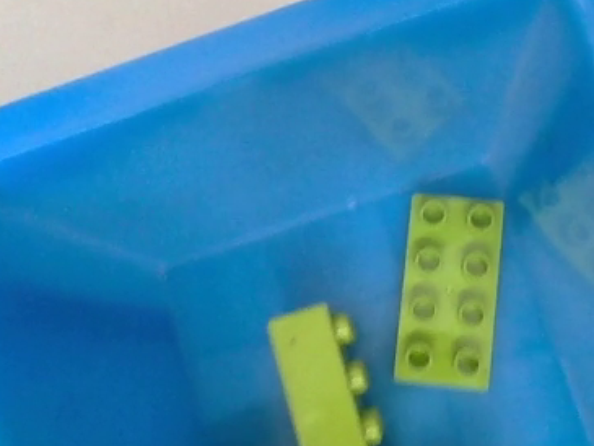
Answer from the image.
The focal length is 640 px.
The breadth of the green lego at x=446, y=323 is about 0.031 m.
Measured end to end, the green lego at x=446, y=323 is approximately 0.064 m.
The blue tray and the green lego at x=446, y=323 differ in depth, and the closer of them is the blue tray.
